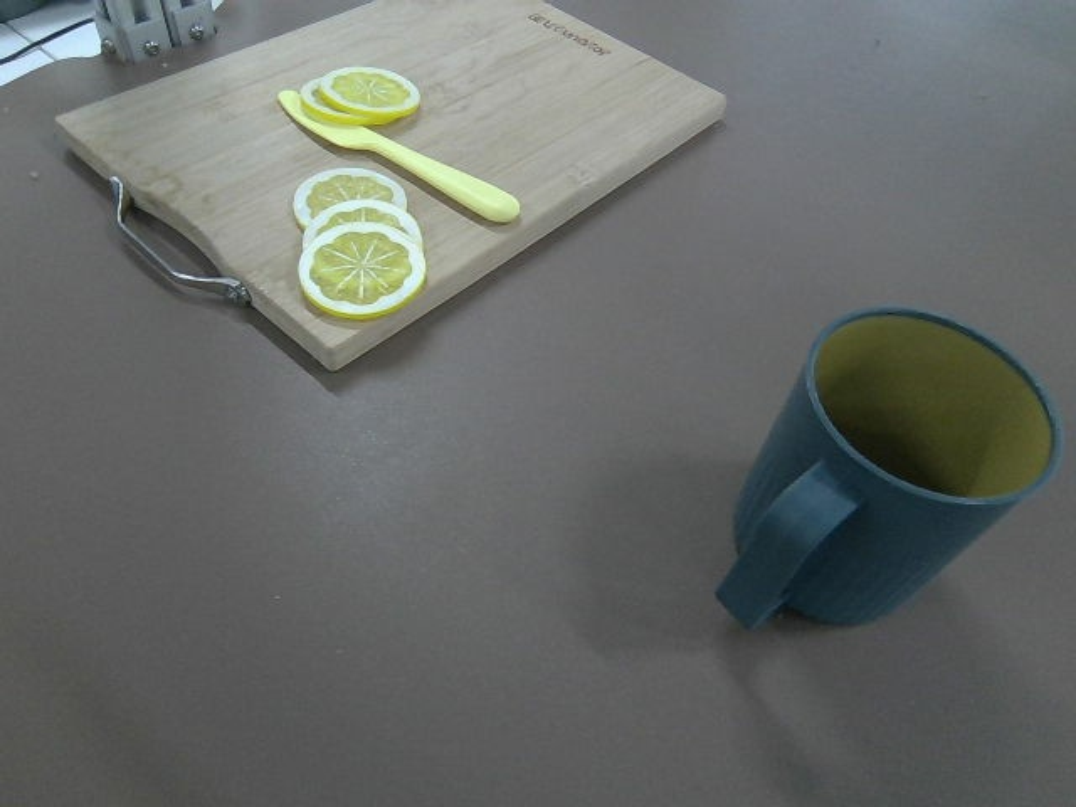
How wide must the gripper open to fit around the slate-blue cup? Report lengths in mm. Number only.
77
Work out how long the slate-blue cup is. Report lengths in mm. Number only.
129
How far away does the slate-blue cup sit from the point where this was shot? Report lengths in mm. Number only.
307
